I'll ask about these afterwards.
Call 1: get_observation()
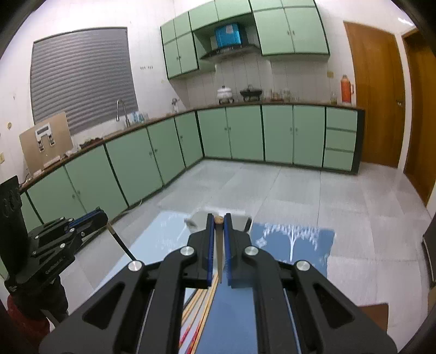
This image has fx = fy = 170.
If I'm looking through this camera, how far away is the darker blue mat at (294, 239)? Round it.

Looks like 0.4 metres.

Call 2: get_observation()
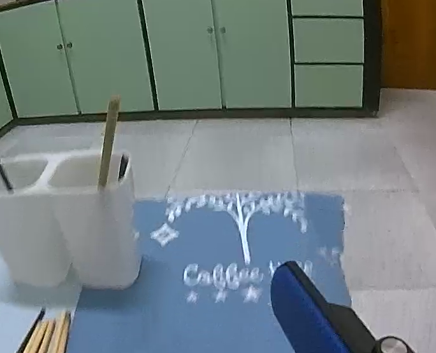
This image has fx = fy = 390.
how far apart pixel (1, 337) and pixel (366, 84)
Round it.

Roughly 1.9 metres in a straight line.

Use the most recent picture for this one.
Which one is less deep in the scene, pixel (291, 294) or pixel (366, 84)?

That would be pixel (291, 294).

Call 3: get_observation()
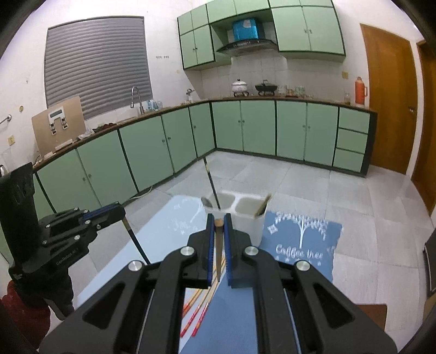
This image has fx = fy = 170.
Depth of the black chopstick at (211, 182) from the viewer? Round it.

About 0.4 metres from the camera.

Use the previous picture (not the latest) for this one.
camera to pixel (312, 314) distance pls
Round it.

0.1 metres from the camera.

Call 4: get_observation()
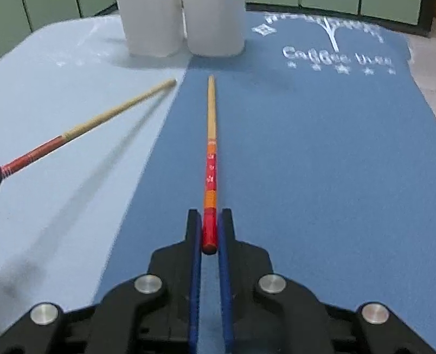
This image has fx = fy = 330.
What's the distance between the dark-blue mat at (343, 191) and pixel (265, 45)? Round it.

Around 0.2 metres, point to point.

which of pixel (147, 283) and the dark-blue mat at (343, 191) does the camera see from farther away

I'd go with the dark-blue mat at (343, 191).

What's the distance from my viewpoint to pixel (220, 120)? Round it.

The camera is 0.3 metres from pixel (220, 120).

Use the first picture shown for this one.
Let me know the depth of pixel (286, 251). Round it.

Around 0.4 metres.

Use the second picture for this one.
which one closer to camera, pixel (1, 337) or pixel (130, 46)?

The nearer one is pixel (1, 337).

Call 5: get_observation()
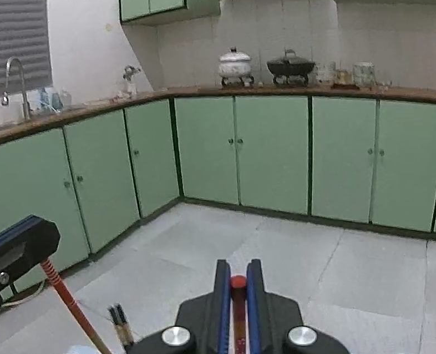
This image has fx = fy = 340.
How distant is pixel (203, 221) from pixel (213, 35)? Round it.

Looks like 1.4 metres.

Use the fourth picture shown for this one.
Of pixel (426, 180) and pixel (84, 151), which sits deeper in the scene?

The farther one is pixel (84, 151).

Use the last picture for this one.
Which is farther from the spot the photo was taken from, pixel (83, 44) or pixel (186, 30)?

Pixel (186, 30) is deeper.

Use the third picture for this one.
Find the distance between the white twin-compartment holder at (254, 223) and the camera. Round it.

Estimated at 0.4 metres.

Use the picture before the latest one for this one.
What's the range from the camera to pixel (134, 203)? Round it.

Maybe 0.2 metres.

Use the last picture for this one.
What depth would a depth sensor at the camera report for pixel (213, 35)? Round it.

Estimated at 2.5 metres.

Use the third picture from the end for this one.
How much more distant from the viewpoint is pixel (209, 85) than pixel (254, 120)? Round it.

0.6 metres, approximately.

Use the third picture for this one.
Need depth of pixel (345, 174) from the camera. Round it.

It's roughly 1.5 metres from the lens.

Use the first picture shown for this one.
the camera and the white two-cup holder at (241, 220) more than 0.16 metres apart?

Yes

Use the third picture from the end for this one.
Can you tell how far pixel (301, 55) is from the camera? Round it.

1.4 metres, roughly.

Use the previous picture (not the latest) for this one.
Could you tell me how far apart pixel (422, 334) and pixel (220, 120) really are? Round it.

The distance is about 0.2 metres.

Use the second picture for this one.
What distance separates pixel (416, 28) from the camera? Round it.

Approximately 2.2 metres.

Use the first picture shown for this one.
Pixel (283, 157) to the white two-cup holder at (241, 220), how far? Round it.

approx 1.7 metres

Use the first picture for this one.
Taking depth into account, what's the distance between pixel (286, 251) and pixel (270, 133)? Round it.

Best guess: 1.7 metres.

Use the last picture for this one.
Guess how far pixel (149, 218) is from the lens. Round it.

The depth is 2.2 metres.

